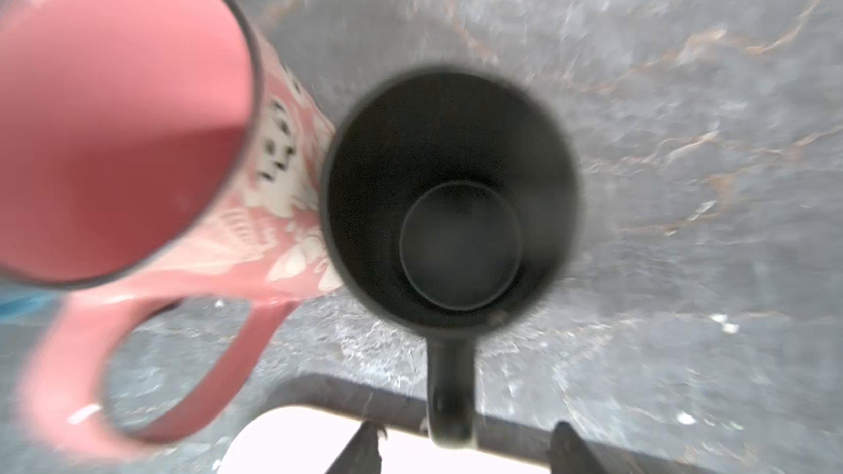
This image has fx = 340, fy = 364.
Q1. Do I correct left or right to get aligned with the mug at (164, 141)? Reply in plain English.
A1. To grasp the mug at (164, 141), the jaws have to slide left.

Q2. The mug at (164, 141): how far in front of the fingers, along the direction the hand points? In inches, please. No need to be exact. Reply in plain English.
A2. The axial distance from the jaws to the mug at (164, 141) is 3 inches.

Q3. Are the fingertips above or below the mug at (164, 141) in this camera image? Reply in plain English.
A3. The fingertips appear below the mug at (164, 141) in the camera image.

